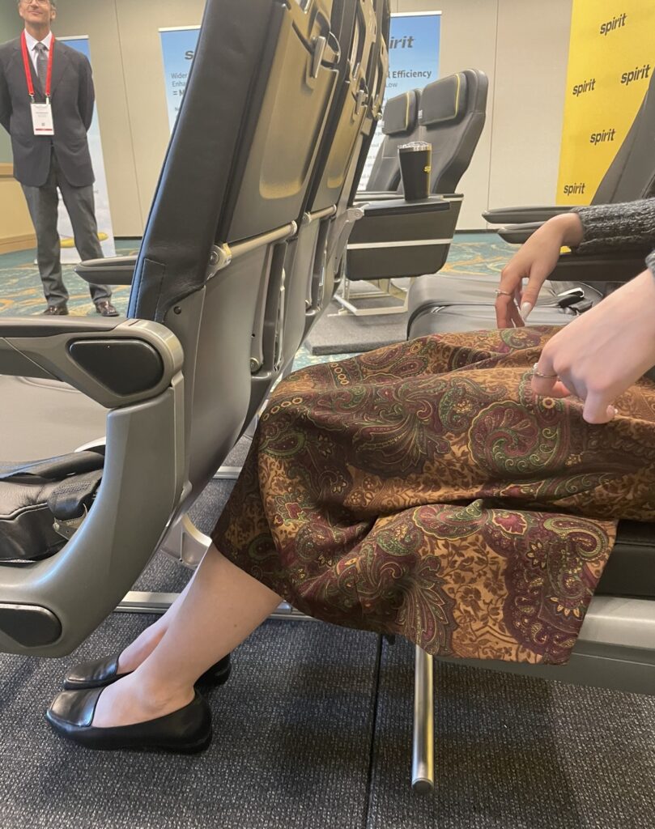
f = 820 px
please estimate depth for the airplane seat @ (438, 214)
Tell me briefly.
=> That's 301 cm.
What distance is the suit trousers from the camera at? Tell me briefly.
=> 392 cm, roughly.
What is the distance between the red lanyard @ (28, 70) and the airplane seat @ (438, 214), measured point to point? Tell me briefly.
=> Close to 207 cm.
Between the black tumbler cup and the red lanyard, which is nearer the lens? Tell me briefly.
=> Should be the black tumbler cup.
